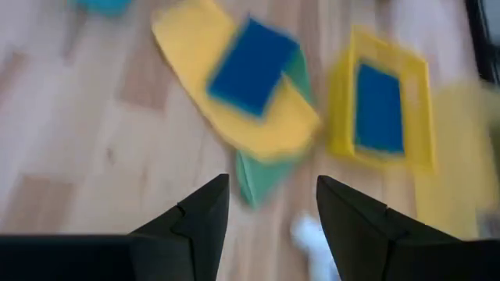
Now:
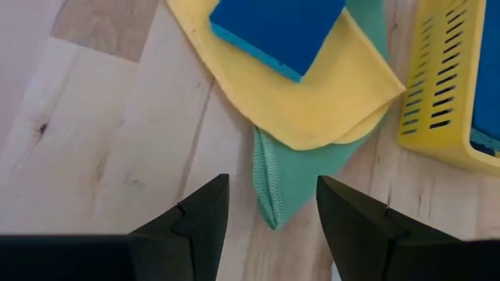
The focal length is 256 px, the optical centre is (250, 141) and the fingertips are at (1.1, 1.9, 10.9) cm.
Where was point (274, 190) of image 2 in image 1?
[251, 184]
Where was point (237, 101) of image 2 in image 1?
[224, 134]
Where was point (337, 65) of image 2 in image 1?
[282, 108]
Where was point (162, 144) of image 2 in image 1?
[180, 162]
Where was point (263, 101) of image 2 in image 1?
[239, 132]
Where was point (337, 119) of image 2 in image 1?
[285, 139]
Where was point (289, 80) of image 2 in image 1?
[253, 117]
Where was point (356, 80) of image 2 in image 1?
[294, 115]
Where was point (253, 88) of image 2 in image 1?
[232, 125]
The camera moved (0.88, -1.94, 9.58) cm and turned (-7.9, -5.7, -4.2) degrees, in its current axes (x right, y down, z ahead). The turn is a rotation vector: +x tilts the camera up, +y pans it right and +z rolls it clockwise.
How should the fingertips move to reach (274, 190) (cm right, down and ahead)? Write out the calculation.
Same point in image 1: (251, 184)
Lens distortion: small
Corrected for the turn = (251, 184) rotated by (7.9, 5.7, 4.2) degrees = (275, 149)
Disparity in y = 149 - 190 = -41 px
Pixels from centre = 149 - 141 = 8 px
Depth = (focal length × move down - pixels from centre × move ahead) / disparity = (256 × (-1.94) - 8 × 9.58) / (-41) = (-496.64 - 76.64) / (-41) = -573.28 / (-41) = 14.0 cm
Right of the camera = (x - centre x) × depth / focal length = (274 - 250) × 14.0 / 256 = 1.3 cm
Down from the camera = (y - centre y) × depth / focal length = (190 - 141) × 14.0 / 256 = 2.7 cm
Offset = (right, down, depth) - fingertips = (1.3, 2.7, 14.0) - (1.1, 1.9, 10.9) = (0.2, 0.8, 3.1) cm
Between the fingers? no
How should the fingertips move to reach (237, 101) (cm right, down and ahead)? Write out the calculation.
Same point in image 1: (224, 134)
Lens distortion: small
Corrected for the turn = (224, 134) rotated by (7.9, 5.7, 4.2) degrees = (251, 97)
Disparity in x = 251 - 237 = 14 px
Pixels from centre = 251 - 250 = 1 px
Depth = (focal length × move right - pixels from centre × move ahead) / disparity = (256 × 0.88 - 1 × 9.58) / 14 = (225.28 - 9.58) / 14 = 215.7 / 14 = 15.4 cm
Right of the camera = (x - centre x) × depth / focal length = (237 - 250) × 15.4 / 256 = -0.8 cm
Down from the camera = (y - centre y) × depth / focal length = (101 - 141) × 15.4 / 256 = -2.4 cm
Offset = (right, down, depth) - fingertips = (-0.8, -2.4, 15.4) - (1.1, 1.9, 10.9) = (-1.9, -4.3, 4.5) cm
Between the fingers? no
